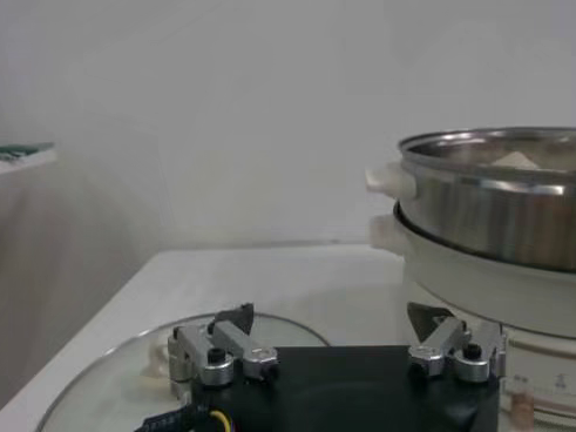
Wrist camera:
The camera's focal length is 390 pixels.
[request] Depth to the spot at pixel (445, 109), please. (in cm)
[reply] Depth: 63.7 cm.
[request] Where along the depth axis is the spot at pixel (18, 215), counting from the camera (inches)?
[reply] It's about 30.0 in away.
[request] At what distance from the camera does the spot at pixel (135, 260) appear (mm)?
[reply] Roughly 772 mm from the viewpoint.
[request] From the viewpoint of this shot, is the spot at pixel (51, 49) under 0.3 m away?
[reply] No.
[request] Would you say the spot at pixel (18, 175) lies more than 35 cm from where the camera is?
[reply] Yes.
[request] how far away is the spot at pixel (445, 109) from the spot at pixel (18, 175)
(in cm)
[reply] About 77.7 cm apart.
